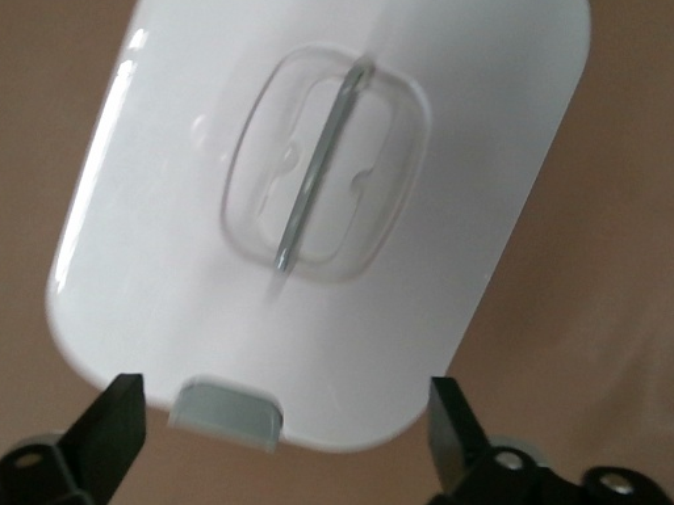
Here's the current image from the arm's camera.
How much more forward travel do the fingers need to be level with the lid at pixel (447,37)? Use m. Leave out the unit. 0.124
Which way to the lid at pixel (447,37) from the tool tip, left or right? right
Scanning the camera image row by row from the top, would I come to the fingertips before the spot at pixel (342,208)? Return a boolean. False
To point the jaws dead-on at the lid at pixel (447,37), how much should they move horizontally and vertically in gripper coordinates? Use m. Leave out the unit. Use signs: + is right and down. [0.079, -0.139]
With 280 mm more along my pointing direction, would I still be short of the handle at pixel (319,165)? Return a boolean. False
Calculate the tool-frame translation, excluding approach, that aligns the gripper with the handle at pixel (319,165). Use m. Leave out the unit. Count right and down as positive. [0.010, -0.070]
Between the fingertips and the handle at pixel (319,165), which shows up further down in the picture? The fingertips
